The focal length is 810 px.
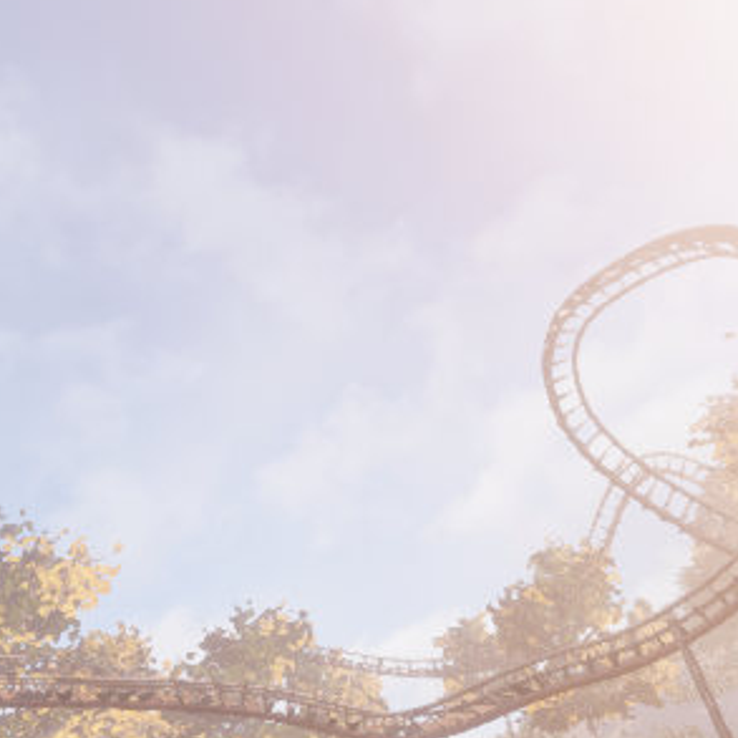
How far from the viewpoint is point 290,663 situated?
64.3 meters

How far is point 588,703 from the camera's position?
50.1m

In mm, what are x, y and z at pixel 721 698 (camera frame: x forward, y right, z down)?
(68302, 29340, 27464)

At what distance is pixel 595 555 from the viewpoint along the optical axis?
48.9 m

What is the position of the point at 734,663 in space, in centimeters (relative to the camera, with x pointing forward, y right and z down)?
(7984, 3557, 2871)

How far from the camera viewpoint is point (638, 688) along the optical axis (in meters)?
46.6

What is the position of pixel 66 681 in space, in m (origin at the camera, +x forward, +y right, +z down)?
(36.30, -13.49, 13.92)

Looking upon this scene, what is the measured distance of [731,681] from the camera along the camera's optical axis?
70.7 meters

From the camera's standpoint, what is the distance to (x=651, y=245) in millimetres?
33759

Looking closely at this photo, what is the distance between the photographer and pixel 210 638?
65.2 metres

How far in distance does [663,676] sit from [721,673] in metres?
31.3

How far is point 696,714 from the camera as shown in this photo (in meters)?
66.5

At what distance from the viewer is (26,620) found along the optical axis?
69129mm
